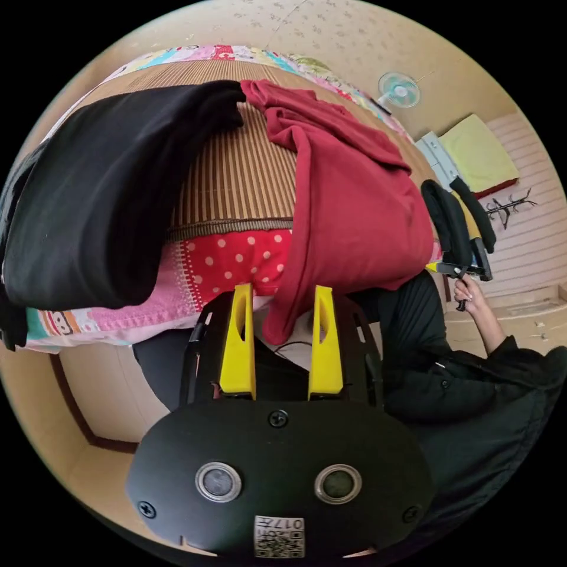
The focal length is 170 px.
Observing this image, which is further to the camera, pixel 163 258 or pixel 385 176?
pixel 385 176

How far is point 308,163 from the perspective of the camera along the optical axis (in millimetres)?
159

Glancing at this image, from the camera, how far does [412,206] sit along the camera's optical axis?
27.1 centimetres

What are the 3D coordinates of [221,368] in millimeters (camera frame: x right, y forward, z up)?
(-28, 67, -35)

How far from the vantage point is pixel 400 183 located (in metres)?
0.271

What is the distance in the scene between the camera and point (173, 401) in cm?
14.5

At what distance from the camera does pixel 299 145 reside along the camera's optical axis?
0.161m

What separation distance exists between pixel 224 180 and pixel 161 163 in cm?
8.4

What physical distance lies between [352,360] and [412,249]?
0.298 m

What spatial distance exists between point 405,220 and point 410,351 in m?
0.353

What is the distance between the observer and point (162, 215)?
91mm

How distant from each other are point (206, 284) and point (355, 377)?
0.451 ft

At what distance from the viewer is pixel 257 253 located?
0.519ft

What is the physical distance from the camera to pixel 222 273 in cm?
14.7

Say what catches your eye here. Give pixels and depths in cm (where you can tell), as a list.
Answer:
- red long sleeve (354, 201): 20.1 cm
- fan (400, 90)
- folded black garment (100, 195)
- patchwork quilt (230, 260): 14.8 cm

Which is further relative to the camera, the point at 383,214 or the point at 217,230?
the point at 383,214

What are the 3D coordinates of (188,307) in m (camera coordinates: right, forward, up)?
(-0.092, 0.142, -0.016)
